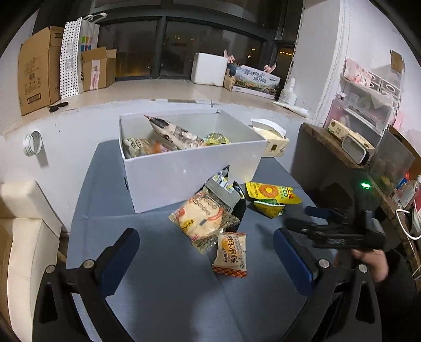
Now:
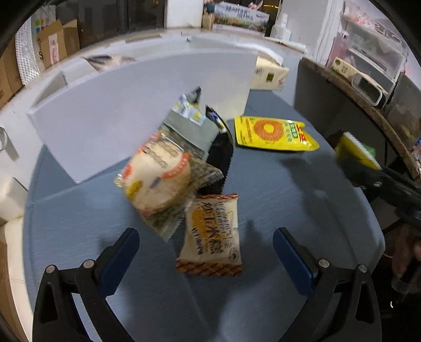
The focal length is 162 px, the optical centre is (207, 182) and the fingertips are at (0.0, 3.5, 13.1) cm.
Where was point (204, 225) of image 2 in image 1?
[228, 247]
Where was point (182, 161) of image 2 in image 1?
[219, 212]
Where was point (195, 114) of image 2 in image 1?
[228, 185]
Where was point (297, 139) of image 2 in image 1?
[287, 197]
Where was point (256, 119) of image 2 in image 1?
[260, 184]
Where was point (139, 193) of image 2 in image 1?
[191, 226]
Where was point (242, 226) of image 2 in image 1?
[247, 250]
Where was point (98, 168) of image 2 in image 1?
[155, 206]
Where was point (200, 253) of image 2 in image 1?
[225, 261]
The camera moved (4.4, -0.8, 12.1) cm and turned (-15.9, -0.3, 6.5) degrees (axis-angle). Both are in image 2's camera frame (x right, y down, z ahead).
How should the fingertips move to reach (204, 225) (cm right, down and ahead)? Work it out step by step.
Match in image 1: (228, 247)
Lens distortion: too large to triangulate
Estimated depth ≈ 13.5 cm
Right of the camera = (x - centre x) * depth / focal length = (204 - 207) * 13.5 / 162 = -0.2 cm
Down from the camera = (y - centre y) * depth / focal length = (225 - 182) * 13.5 / 162 = 3.6 cm
Offset = (right, down, depth) - fingertips = (-0.2, 3.6, 13.5) - (0.0, 3.5, 13.1) = (-0.2, 0.1, 0.4) cm
Between the fingers? yes
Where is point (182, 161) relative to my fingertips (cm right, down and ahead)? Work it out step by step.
Match in image 1: (219, 212)
Lens distortion: small
With the camera's turn undone = (219, 212) rotated by (15.9, 0.3, -6.5) degrees = (220, 165)
Parallax in x = 220 - 182 = 38 px
Pixels from centre = 220 - 207 = 13 px
Depth = (focal length * move right - pixels from centre * move ahead) / parallax = (162 * 4.4 - 13 * 12.1) / 38 = (712.8 - 157.3) / 38 = 555.5 / 38 = 14.6 cm
Right of the camera = (x - centre x) * depth / focal length = (182 - 207) * 14.6 / 162 = -2.3 cm
Down from the camera = (y - centre y) * depth / focal length = (161 - 182) * 14.6 / 162 = -1.9 cm
Offset = (right, down, depth) - fingertips = (-2.3, -1.9, 14.6) - (0.0, 3.5, 13.1) = (-2.3, -5.4, 1.5) cm
Between the fingers? no
